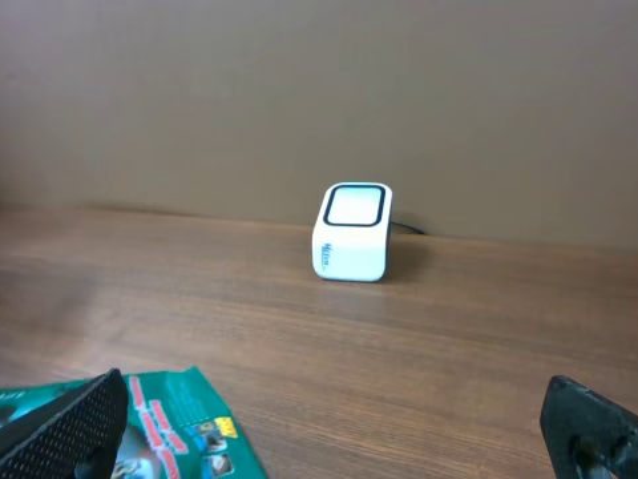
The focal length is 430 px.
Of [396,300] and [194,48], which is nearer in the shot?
[396,300]

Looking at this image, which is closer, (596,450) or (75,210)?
(596,450)

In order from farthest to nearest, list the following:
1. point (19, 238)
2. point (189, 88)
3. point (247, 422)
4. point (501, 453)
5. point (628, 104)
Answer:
point (19, 238) > point (189, 88) > point (628, 104) > point (247, 422) > point (501, 453)

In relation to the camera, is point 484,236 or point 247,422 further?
point 484,236

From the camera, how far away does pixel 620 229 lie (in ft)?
1.77

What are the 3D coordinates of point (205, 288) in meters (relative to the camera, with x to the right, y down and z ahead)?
(-0.140, 0.060, 0.539)

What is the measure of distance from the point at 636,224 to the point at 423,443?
0.43 metres

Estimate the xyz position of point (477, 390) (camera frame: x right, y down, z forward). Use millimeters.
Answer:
(131, 124, 348)

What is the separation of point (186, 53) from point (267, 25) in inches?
5.67

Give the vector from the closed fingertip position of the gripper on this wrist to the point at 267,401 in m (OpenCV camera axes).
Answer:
(-0.045, 0.099, 0.263)

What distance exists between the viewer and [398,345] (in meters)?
0.41

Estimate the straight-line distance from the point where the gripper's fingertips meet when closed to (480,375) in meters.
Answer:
0.31

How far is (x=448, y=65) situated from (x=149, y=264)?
482 millimetres

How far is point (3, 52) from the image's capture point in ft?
2.58

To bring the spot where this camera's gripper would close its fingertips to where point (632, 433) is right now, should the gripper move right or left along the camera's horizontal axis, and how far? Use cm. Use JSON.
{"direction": "right", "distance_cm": 4.6}

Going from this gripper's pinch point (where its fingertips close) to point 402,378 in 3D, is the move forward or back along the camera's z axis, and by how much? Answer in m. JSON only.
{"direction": "forward", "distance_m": 0.274}

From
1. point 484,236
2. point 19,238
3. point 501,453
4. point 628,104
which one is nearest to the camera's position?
point 501,453

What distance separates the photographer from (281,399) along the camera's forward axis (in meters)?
0.36

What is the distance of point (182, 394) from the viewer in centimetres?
35.7

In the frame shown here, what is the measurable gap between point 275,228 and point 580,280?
0.43m

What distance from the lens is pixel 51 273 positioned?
2.024ft

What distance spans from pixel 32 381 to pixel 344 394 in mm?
291

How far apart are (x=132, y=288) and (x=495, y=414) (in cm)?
44.4

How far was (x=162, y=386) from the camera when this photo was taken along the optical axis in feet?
1.21

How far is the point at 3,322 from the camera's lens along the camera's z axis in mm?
504

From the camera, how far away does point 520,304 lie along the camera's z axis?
45.4 centimetres

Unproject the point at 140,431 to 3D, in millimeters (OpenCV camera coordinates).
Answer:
(-131, 141, 320)
